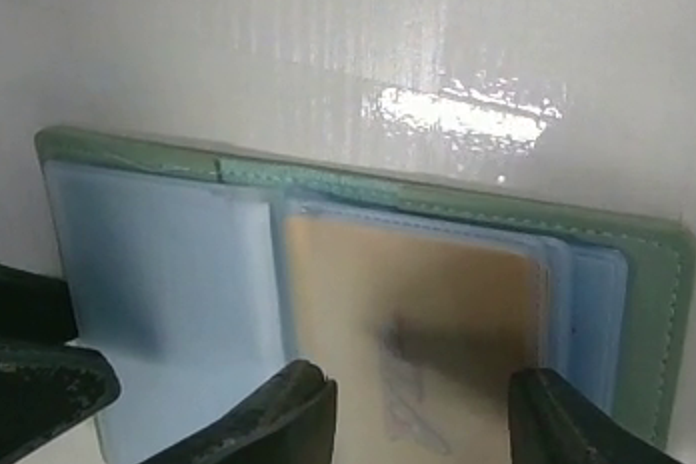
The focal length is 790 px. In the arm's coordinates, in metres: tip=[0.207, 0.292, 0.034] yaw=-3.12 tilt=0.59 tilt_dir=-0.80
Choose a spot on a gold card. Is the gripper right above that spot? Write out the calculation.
Gold card: pixel (423, 321)
Spot straight below the gripper: (444, 349)
Offset right in the picture ~ -0.005 m
Offset up in the picture ~ 0.006 m
Picture right, in the arm's axes = (cos(yaw), sin(yaw)) = (cos(-3.12), sin(-3.12)) = (-1.000, -0.022)
Picture up, in the arm's axes = (-sin(yaw), cos(yaw)) = (0.022, -1.000)
Move = offset right * picture right + offset up * picture up = -0.005 * (-1.000, -0.022) + 0.006 * (0.022, -1.000) = (0.005, -0.006) m
Target = tip + move = (0.207, 0.292) + (0.005, -0.006) = (0.212, 0.286) m
Distance to move = sqrt(0.005**2 + (-0.006)**2) = 0.008 m
Lined up (within 0.02 m)? 0.008 < 0.02, so yes
